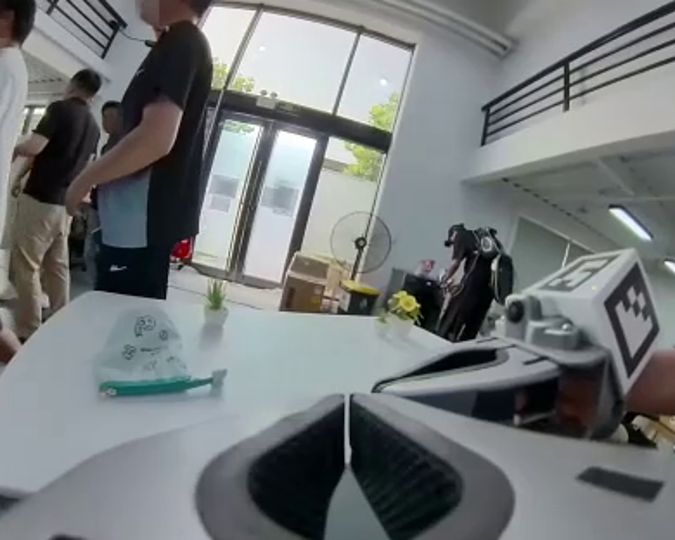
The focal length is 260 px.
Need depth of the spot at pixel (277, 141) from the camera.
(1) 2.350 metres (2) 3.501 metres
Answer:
2
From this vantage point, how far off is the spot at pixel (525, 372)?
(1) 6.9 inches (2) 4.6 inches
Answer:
2
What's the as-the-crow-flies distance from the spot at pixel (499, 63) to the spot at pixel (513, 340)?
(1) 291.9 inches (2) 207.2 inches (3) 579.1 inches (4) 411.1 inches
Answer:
2
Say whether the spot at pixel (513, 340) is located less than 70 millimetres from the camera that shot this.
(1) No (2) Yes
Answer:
1
